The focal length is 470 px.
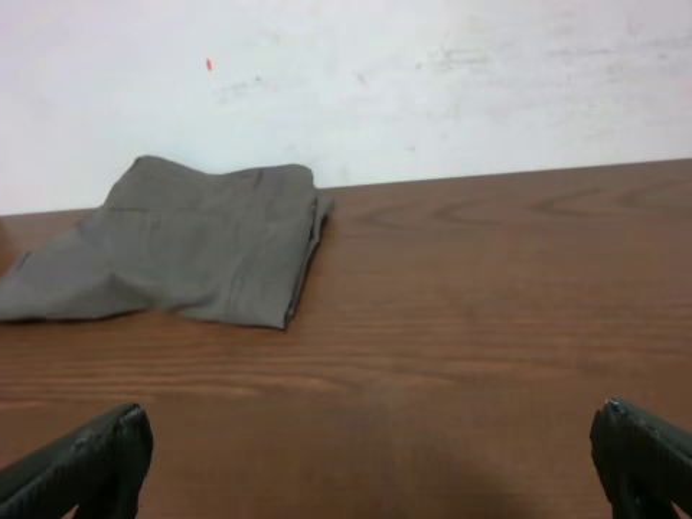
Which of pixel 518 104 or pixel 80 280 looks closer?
pixel 80 280

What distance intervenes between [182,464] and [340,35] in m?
0.43

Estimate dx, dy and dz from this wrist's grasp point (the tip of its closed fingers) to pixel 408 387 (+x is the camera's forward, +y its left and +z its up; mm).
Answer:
(218, -38, -52)

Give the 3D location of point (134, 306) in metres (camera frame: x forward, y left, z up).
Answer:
(0.425, 0.187, -0.042)

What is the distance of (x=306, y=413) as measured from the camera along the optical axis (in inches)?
12.03

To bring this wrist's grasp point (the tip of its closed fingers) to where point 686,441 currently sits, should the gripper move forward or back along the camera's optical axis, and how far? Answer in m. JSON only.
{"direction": "back", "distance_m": 0.024}

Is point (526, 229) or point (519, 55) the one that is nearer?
point (526, 229)

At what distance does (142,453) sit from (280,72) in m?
0.49

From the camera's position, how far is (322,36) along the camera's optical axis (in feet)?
1.64

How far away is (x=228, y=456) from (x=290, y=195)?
285mm

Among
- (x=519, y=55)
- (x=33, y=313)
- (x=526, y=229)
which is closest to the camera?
(x=33, y=313)

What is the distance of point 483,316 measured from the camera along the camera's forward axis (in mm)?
362

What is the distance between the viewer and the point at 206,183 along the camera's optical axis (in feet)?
1.74

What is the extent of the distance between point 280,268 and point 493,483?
238 mm

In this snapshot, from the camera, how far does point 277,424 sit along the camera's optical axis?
301mm

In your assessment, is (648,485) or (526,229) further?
(526,229)

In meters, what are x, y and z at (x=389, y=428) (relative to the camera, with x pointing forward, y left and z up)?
(0.287, -0.027, -0.105)

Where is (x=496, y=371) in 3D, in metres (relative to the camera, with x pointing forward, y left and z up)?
(0.314, -0.103, -0.076)

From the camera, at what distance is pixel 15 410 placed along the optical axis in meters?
0.34

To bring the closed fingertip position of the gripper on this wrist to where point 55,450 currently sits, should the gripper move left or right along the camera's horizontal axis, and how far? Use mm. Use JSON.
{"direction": "left", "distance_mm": 49}

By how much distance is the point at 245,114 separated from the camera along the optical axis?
547 millimetres

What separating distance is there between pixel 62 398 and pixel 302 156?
352 mm

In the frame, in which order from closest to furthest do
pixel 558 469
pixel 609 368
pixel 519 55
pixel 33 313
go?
pixel 558 469 → pixel 609 368 → pixel 33 313 → pixel 519 55

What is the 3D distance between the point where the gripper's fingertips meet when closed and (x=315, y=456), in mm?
202

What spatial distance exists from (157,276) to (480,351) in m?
0.28

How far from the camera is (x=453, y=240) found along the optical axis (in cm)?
46.1

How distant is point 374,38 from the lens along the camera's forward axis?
1.637 ft
